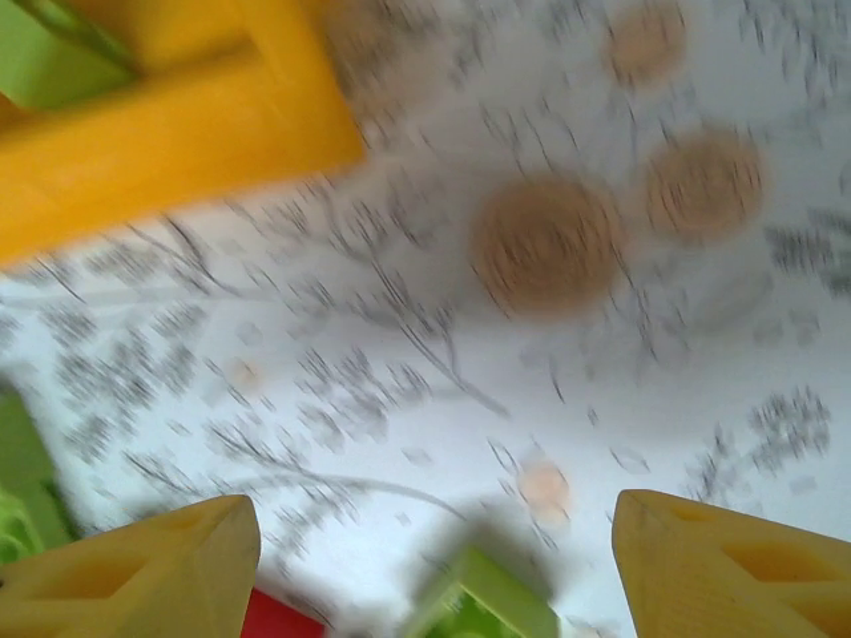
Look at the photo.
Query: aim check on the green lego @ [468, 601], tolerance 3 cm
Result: nope
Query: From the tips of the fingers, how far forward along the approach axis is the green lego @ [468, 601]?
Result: 2.5 cm
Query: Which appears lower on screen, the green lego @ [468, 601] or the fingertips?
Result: the green lego @ [468, 601]
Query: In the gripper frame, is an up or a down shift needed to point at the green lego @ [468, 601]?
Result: down
